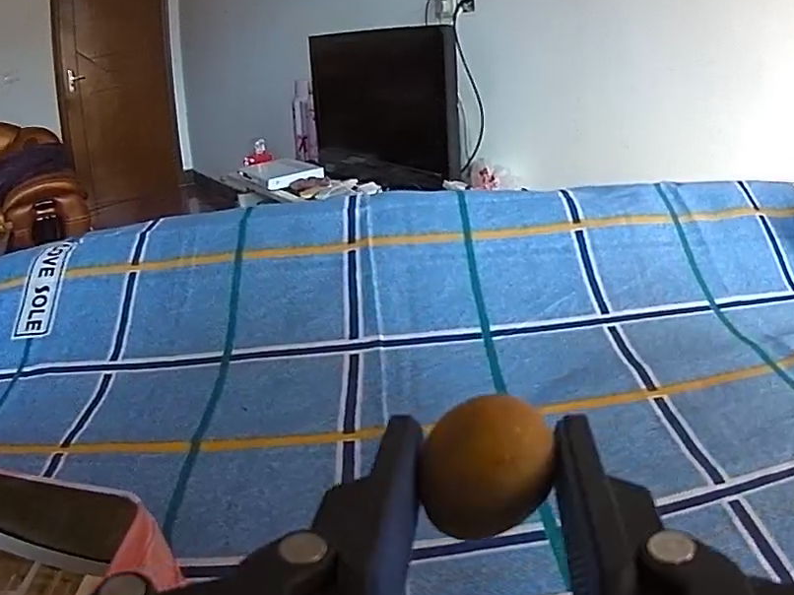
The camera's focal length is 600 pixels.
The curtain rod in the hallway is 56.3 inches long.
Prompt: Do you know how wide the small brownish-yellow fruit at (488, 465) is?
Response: 2.4 cm

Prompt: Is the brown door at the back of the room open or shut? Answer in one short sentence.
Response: The brown door is shut.

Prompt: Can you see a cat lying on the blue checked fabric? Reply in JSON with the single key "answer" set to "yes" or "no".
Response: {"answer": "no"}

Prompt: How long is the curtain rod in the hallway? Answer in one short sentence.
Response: The hallway curtain rod is 56.3 inches long.

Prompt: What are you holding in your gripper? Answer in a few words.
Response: A round, brownish-orange object

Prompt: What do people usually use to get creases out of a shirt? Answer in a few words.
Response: A clothes iron

